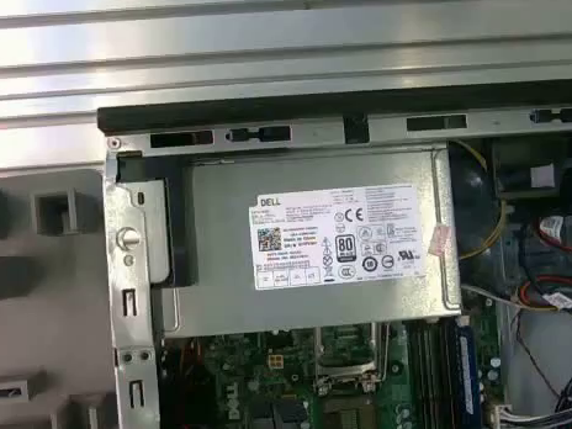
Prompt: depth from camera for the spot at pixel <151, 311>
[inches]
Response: around 7.9in

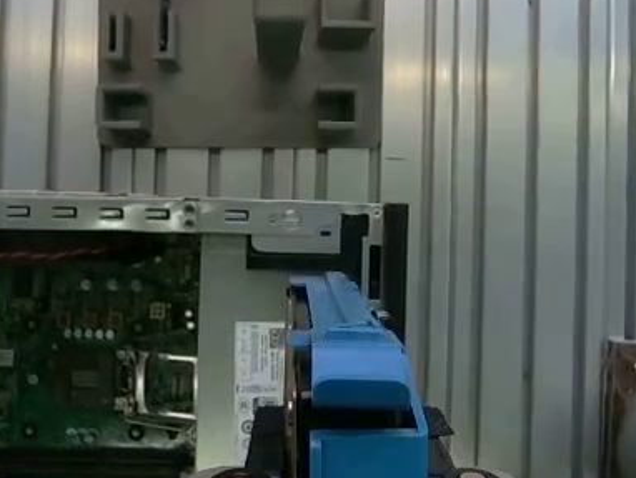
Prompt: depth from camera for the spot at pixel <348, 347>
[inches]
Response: around 5.4in

